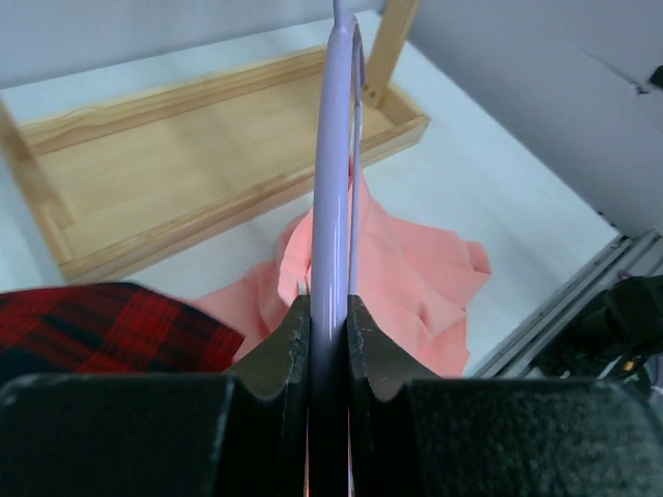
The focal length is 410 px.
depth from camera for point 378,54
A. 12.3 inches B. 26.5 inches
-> B
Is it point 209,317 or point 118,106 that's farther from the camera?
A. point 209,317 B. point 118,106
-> B
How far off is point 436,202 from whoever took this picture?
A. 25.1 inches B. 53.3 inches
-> A
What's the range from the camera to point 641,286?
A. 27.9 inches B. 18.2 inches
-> B
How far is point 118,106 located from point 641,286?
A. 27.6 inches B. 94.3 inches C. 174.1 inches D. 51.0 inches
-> A
